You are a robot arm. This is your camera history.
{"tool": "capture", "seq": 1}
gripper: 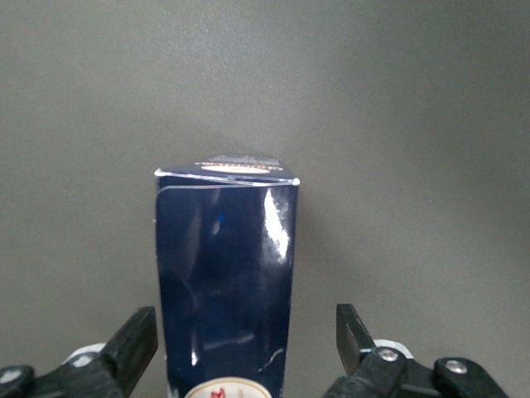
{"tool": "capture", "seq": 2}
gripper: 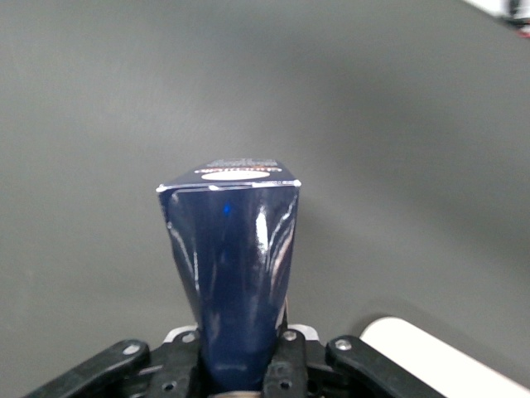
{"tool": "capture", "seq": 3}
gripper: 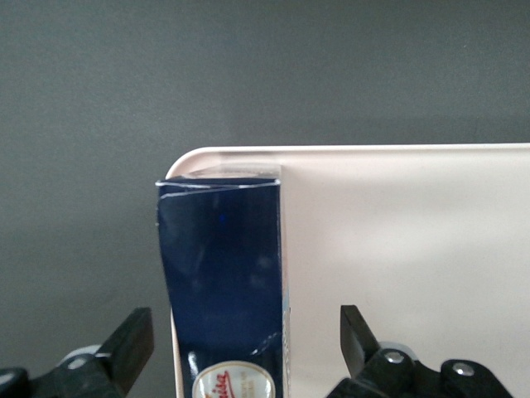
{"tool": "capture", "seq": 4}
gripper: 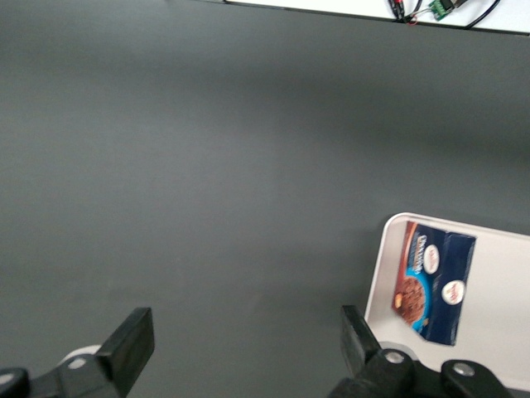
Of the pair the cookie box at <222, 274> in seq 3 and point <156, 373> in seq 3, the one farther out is point <156, 373> in seq 3.
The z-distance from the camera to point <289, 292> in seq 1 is 11.0cm.
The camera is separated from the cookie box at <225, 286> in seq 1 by 10.5cm.
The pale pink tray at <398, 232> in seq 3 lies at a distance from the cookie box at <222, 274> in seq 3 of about 14.1cm.
